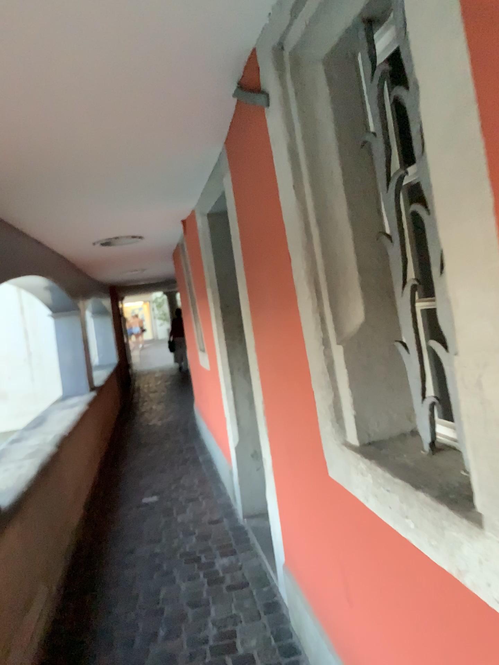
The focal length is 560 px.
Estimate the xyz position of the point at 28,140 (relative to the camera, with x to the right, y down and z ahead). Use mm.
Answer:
(-735, -619, 1869)

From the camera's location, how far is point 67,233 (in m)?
3.79

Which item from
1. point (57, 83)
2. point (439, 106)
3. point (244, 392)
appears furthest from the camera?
point (244, 392)

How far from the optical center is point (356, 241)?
134 centimetres

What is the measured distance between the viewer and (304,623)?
2.14 m

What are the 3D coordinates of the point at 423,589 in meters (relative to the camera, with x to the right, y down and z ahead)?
(0.32, 0.49, 1.03)

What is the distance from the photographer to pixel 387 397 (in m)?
1.33

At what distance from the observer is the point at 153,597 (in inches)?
104

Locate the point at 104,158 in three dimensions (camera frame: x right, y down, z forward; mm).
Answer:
(-565, -653, 2186)

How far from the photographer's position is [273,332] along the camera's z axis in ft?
6.11

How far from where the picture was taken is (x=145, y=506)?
152 inches

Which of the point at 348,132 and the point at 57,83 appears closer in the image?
the point at 348,132

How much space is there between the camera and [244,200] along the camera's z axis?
184 cm

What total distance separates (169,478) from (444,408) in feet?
11.8

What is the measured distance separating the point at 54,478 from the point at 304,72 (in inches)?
102

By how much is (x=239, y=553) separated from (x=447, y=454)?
2.14 m

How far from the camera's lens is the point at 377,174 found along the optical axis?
124 cm

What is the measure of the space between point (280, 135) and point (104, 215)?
2.13 m

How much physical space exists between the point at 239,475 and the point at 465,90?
319 centimetres

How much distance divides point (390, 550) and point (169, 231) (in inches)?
135

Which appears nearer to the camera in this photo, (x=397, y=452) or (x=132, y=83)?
(x=397, y=452)

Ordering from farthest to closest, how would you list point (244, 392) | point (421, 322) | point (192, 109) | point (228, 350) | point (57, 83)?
point (228, 350) → point (244, 392) → point (192, 109) → point (57, 83) → point (421, 322)
